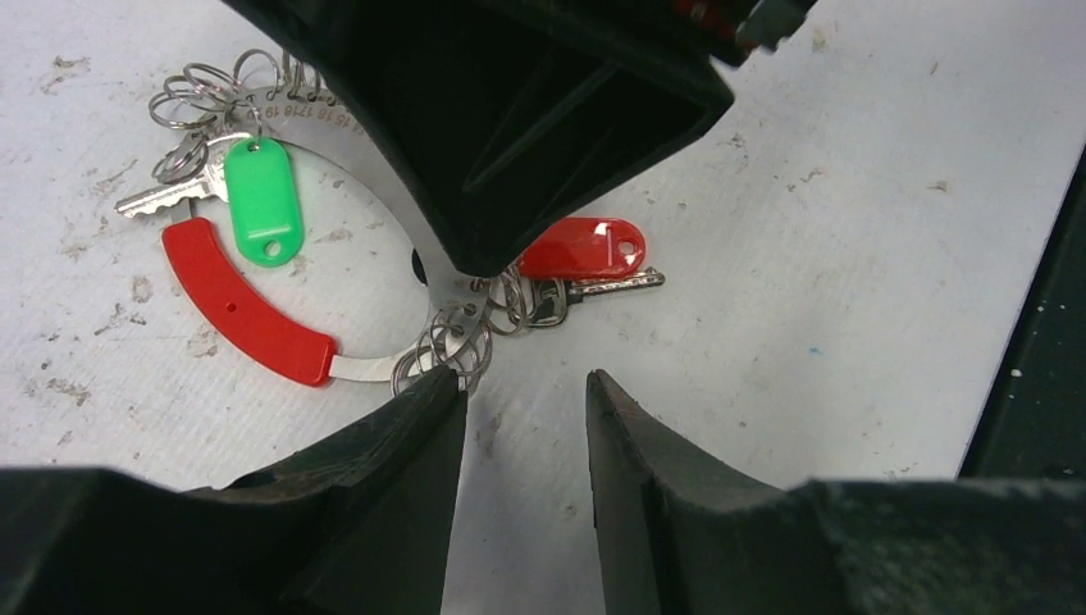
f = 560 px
The physical width of the green key @ (265, 212) comes out to 23 millimeters.
The distance separating the green key @ (265, 212) and the red key @ (589, 249) is roughly 113 millimeters.
